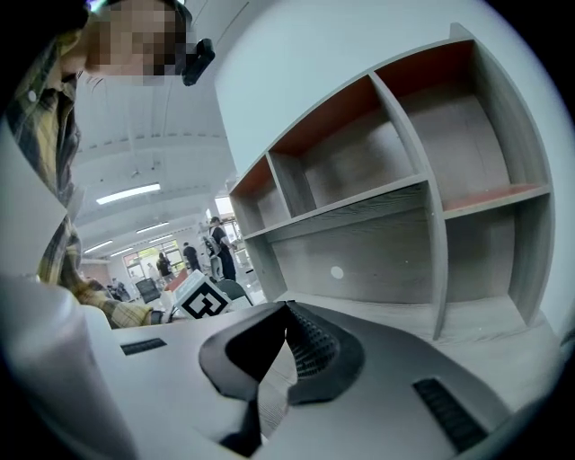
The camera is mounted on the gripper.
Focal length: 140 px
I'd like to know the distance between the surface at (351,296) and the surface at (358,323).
That's roughly 456 mm.
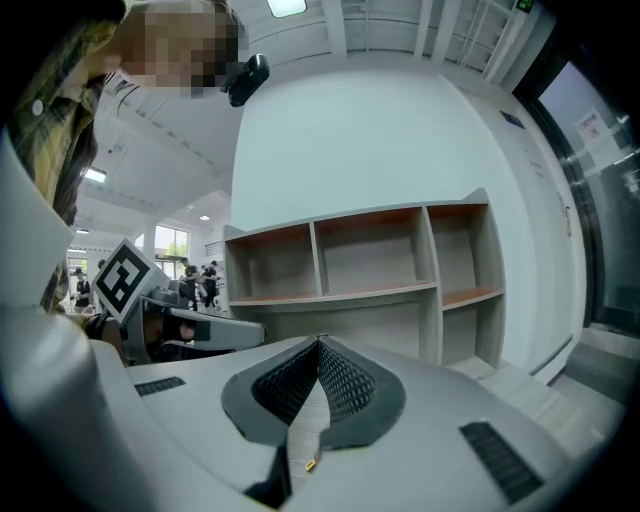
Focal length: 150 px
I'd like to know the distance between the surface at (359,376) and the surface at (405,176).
That's roughly 637 mm.
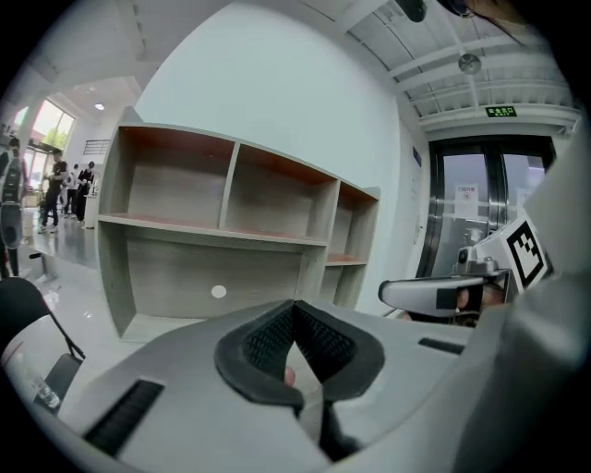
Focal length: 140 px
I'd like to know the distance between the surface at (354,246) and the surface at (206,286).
That's roughly 628 mm.
